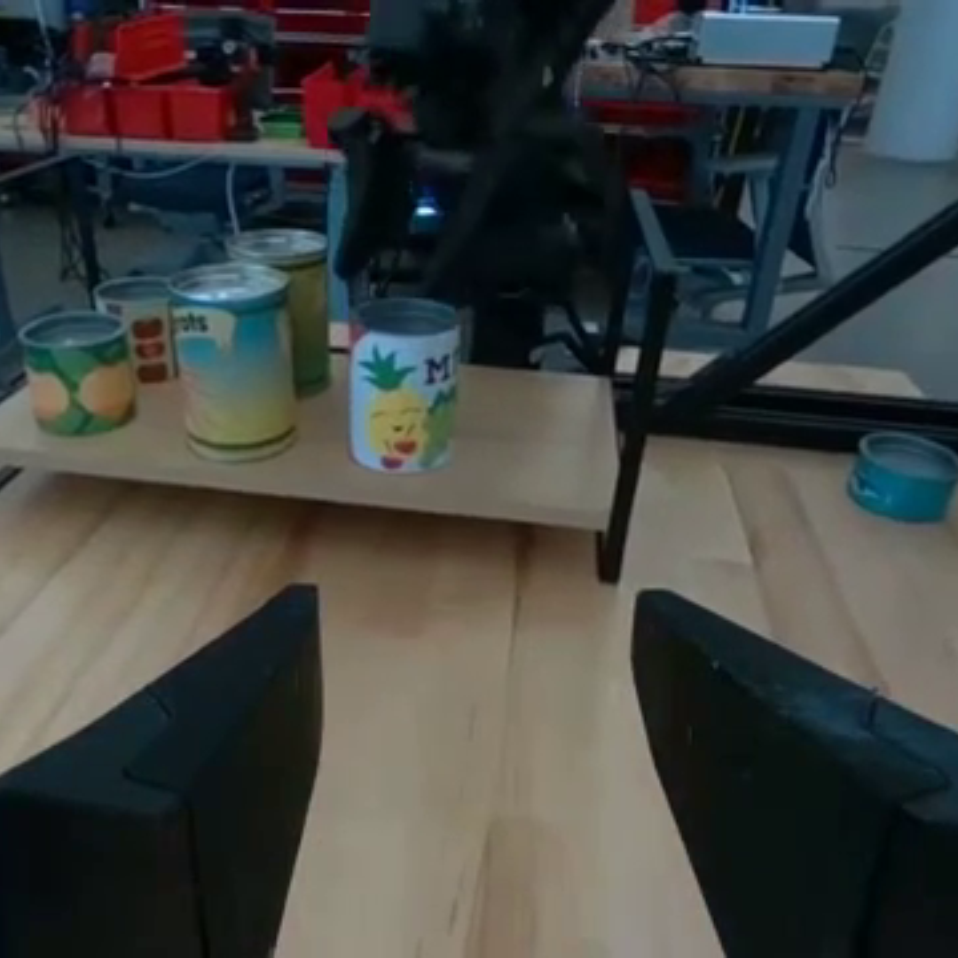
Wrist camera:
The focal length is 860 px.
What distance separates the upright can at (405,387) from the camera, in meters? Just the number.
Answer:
0.471
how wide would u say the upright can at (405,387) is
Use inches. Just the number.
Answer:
2.3
